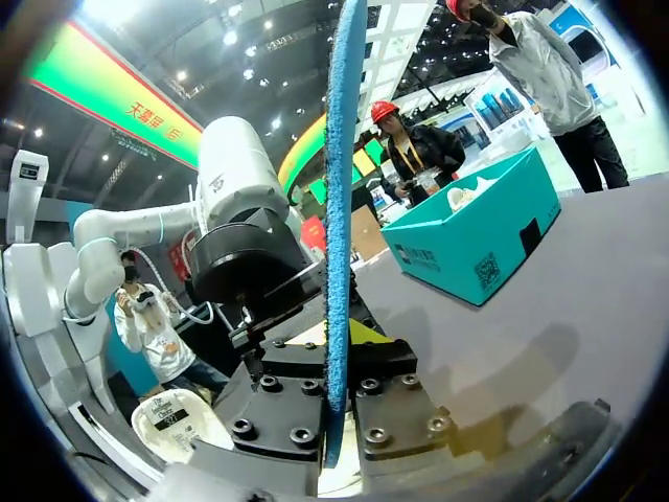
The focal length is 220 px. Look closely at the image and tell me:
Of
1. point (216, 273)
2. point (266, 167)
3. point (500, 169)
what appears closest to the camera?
point (216, 273)

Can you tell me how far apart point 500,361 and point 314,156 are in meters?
7.681

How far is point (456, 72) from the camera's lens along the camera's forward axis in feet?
19.167

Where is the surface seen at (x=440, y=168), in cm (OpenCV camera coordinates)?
(67.7, -48.0, 131.9)

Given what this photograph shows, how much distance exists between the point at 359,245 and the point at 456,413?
201.14 inches

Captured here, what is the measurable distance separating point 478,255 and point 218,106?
6402 mm

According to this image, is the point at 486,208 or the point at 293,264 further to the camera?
the point at 486,208

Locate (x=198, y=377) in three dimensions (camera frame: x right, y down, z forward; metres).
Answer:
(-0.912, 0.881, 1.012)

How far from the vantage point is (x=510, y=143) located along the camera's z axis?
415.3 centimetres

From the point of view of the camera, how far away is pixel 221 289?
5.35 inches

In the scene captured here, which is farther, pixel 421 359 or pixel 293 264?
pixel 421 359

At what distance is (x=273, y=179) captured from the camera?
0.738 ft

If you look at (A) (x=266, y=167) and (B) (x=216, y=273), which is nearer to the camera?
(B) (x=216, y=273)

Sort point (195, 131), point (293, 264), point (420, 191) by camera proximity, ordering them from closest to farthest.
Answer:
point (293, 264) < point (420, 191) < point (195, 131)

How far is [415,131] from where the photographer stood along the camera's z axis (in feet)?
4.347

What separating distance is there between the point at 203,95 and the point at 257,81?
147.5cm

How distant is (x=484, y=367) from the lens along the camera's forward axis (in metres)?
0.168

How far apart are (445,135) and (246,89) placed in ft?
18.195

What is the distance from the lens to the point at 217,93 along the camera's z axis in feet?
13.346

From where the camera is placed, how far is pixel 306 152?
7123 millimetres

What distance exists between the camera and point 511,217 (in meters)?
0.262

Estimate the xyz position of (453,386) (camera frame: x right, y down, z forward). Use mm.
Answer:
(121, 155, 174)

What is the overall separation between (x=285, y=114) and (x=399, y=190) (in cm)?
603.8
